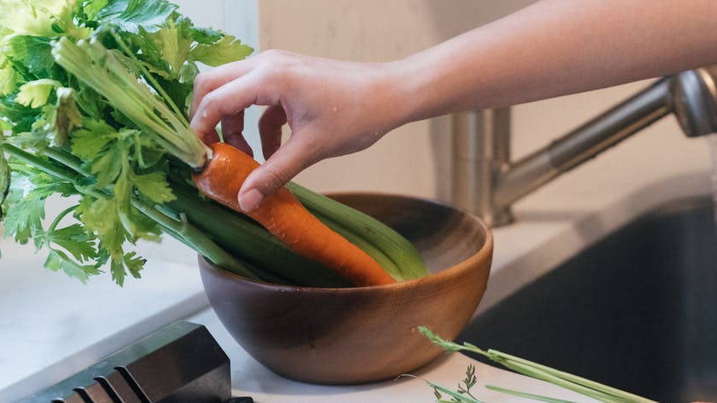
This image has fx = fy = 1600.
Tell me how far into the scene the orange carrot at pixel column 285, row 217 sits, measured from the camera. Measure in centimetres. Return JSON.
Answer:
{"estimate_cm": 97.8}
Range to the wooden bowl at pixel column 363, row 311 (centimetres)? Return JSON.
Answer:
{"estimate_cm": 97.2}
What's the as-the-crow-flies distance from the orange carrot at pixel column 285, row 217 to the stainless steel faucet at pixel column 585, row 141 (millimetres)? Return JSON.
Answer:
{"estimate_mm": 426}
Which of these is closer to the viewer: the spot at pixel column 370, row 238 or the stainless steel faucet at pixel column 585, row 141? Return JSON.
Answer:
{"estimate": "spot at pixel column 370, row 238"}
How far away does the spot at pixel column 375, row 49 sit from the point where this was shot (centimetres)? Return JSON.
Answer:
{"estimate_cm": 129.7}
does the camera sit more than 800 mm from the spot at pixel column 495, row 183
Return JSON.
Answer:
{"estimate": true}
